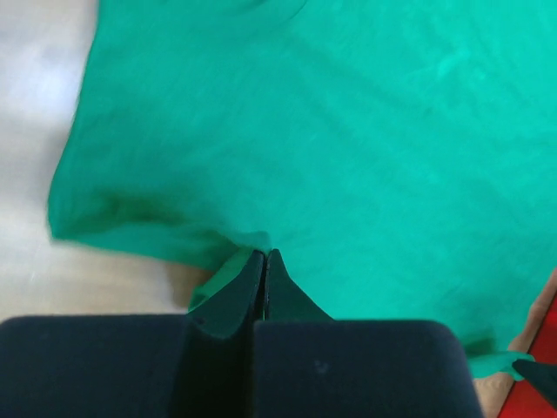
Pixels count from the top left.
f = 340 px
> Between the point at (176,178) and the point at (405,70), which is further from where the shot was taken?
point at (405,70)
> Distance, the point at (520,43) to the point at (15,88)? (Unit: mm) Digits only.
458
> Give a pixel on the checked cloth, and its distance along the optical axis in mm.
not visible
